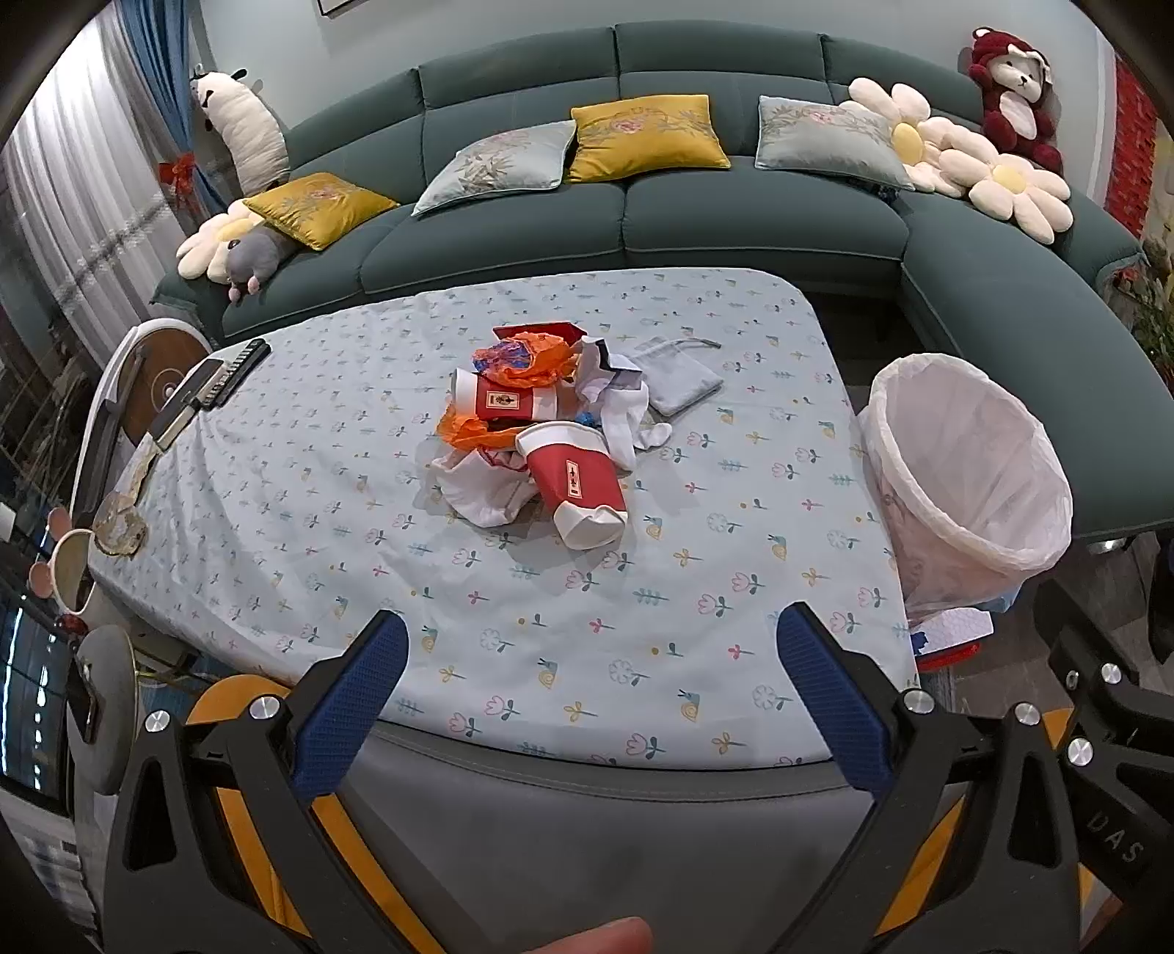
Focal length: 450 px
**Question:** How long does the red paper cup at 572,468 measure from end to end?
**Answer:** 10.2 centimeters

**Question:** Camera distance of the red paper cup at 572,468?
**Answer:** 33.5 centimeters

